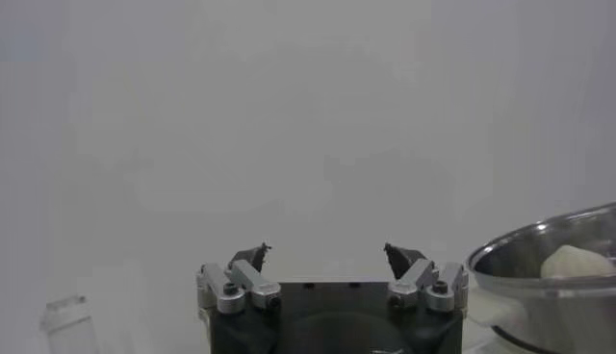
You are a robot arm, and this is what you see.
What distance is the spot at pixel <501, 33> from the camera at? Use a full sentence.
The z-distance from the camera to the spot at pixel <501, 33> is 0.692 metres.
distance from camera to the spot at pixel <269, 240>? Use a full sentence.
The spot at pixel <269, 240> sits 0.649 metres from the camera.
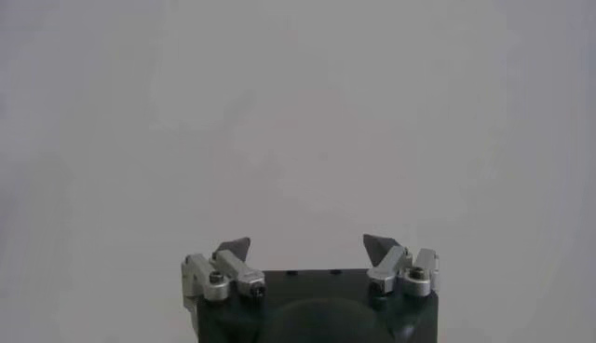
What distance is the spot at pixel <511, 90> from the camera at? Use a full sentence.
The z-distance from the camera to the spot at pixel <511, 90> is 0.429 metres.
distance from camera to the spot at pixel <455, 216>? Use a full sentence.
The spot at pixel <455, 216> sits 0.396 metres from the camera.
